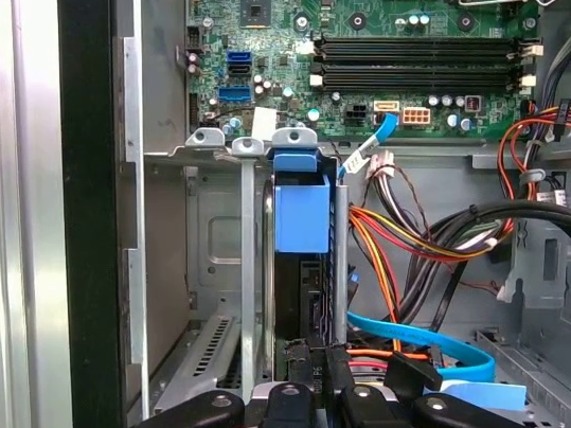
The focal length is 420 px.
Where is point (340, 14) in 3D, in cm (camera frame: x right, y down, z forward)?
(3.8, -13.9, 28.9)

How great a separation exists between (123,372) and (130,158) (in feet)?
0.259

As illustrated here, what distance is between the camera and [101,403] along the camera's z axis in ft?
0.503

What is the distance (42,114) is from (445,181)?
30.9 centimetres

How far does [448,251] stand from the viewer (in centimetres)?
24.2

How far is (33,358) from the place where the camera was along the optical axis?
333 millimetres

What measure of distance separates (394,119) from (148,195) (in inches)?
5.97

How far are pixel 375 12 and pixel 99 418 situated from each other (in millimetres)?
286

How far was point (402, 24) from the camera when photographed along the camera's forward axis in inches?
11.36

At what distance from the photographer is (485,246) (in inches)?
10.15

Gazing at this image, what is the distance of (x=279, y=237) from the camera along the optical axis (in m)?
0.163

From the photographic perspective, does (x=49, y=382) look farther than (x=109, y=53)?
Yes

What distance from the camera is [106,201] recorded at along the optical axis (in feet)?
0.484

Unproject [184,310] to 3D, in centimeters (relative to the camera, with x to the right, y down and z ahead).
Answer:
(-7.2, 6.9, 29.9)

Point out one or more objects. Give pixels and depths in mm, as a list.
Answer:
- disk (301,268): 168 mm

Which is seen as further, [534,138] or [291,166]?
[534,138]

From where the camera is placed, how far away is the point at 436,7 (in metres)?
0.287

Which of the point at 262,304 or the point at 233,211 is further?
the point at 233,211
